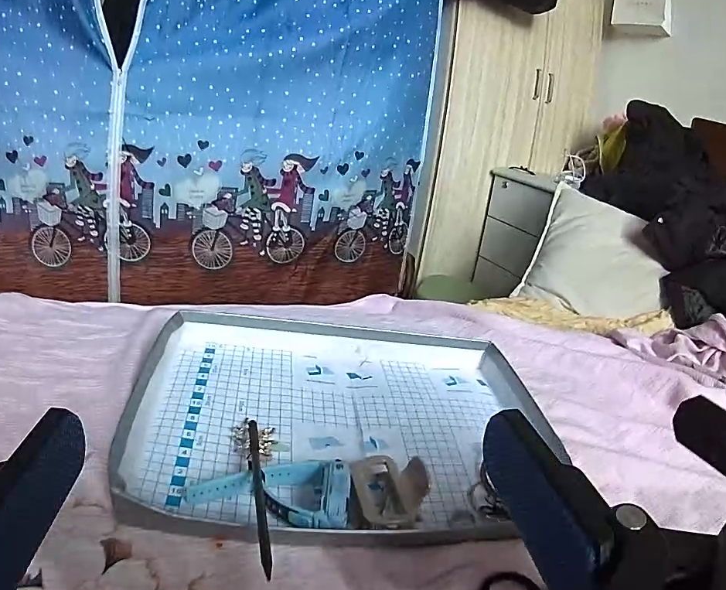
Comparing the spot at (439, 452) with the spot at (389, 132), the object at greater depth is the spot at (389, 132).
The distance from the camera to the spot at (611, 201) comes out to 40.4 in.
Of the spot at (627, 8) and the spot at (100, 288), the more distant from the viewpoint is the spot at (627, 8).
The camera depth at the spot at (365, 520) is 11.2 in.
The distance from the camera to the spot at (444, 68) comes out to 46.4 in.
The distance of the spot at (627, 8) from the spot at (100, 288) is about 73.4 in.
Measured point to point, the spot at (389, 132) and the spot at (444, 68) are 10.9 in apart.
